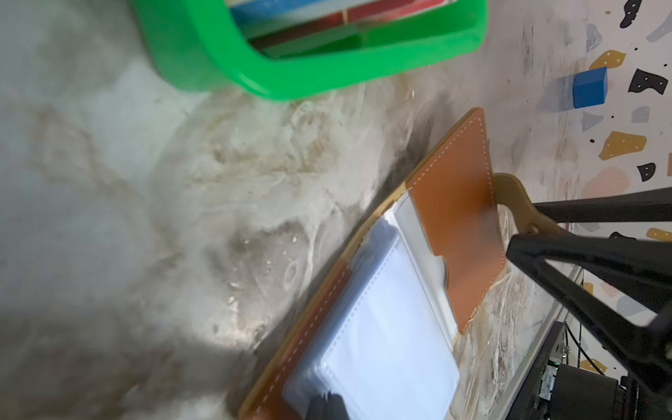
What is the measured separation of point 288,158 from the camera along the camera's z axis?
98 mm

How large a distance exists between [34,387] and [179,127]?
0.189ft

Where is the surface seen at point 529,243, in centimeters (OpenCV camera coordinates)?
(9.3, 1.6, 15.2)

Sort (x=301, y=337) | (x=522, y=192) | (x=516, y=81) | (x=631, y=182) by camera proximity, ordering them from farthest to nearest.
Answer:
(x=631, y=182), (x=516, y=81), (x=522, y=192), (x=301, y=337)

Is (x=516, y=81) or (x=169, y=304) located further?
(x=516, y=81)

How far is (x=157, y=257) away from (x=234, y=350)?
0.108 ft

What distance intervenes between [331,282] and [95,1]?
3.47 inches

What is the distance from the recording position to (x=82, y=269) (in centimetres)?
6.1

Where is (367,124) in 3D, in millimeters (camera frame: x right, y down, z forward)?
(12, -31, 126)

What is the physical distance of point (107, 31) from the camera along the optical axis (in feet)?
0.215

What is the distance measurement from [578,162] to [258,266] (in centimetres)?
54.3

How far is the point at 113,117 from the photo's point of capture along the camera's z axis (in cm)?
6.6

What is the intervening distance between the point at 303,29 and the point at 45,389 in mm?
91

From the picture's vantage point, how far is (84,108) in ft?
0.204

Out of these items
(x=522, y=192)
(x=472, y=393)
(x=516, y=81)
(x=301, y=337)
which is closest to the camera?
(x=301, y=337)

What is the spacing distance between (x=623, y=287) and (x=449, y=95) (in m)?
0.128

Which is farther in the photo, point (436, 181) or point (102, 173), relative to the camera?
point (436, 181)

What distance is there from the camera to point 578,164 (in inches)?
18.64

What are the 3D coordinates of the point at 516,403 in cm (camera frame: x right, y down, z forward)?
(17.2, 17.3, 28.5)

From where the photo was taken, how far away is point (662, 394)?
0.126 metres

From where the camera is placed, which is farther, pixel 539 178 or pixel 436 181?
pixel 539 178

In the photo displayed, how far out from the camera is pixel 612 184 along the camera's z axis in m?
0.537

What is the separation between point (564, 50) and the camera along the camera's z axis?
373 mm
